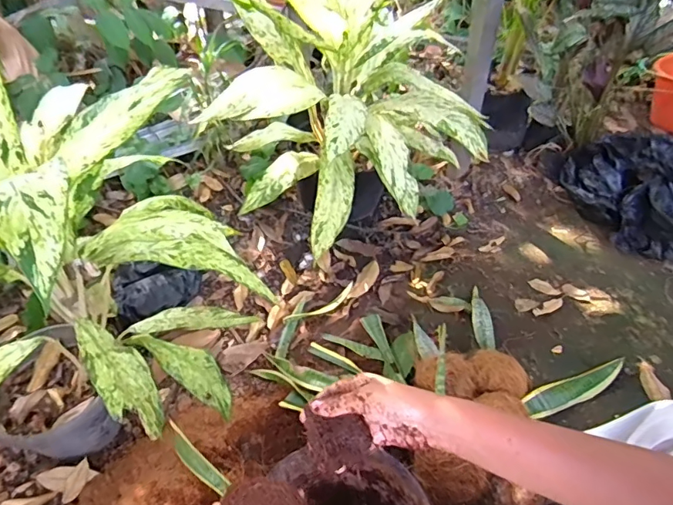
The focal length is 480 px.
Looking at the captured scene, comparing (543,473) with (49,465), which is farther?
(49,465)

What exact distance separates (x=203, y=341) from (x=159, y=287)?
15.6 centimetres

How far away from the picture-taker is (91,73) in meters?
1.508

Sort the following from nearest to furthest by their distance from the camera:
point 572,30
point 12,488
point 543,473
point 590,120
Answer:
point 543,473, point 12,488, point 572,30, point 590,120

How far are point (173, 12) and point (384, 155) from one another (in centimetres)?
181.4

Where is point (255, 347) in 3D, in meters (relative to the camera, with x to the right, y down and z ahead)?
(-0.184, 0.217, 1.100)

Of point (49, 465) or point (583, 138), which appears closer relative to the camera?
point (49, 465)

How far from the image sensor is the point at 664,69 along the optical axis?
5.071 feet

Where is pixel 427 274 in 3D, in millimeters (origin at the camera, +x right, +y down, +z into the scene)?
(233, 56, 1237)

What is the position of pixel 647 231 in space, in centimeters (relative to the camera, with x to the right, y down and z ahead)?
(77.4, -5.1, 120.2)

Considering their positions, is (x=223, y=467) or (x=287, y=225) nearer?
(x=223, y=467)

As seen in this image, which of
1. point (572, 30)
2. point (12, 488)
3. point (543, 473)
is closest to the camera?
point (543, 473)

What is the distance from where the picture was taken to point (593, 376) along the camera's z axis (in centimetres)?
95.5

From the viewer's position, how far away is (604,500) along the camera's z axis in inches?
14.65

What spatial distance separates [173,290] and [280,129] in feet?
1.518

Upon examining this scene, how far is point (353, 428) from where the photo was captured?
0.477 m

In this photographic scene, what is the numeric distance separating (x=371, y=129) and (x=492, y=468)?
2.195 feet

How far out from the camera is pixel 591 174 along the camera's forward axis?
131.0 cm

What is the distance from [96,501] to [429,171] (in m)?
1.149

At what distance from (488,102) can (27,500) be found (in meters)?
1.522

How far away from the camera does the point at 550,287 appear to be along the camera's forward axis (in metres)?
1.154

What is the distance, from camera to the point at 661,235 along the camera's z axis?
1.186 meters

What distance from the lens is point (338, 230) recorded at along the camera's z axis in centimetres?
104.9
